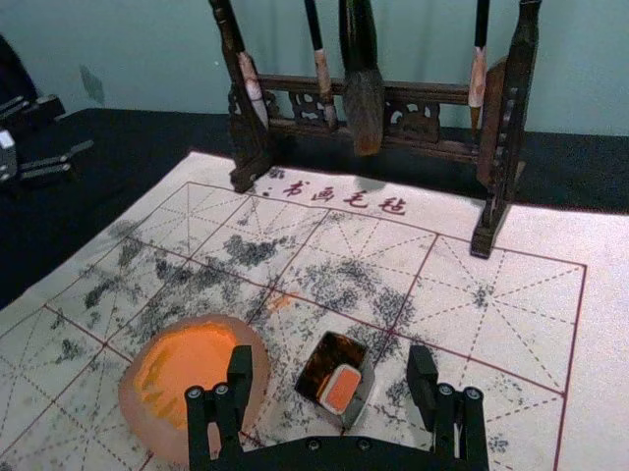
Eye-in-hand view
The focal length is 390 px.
<question>I want the depth gap: how far behind the orange-ended block near <341, 388> is the small dark holder near <330, 358>?</question>
<answer>38 millimetres</answer>
<question>What's the z-distance of the surface at <140, 46> from the camera?</question>
<answer>577 millimetres</answer>
<question>Depth reading at the surface at <490, 247>?</question>
<answer>277 millimetres</answer>
<question>Looking at this photo, is the surface at <250, 107> or the surface at <197, 166> farther from where the picture was taken?</question>
<answer>the surface at <197, 166></answer>
<question>Determine whether the surface at <261, 402> is positioned at a distance of less than 400 millimetres from the camera.</question>
<answer>yes</answer>
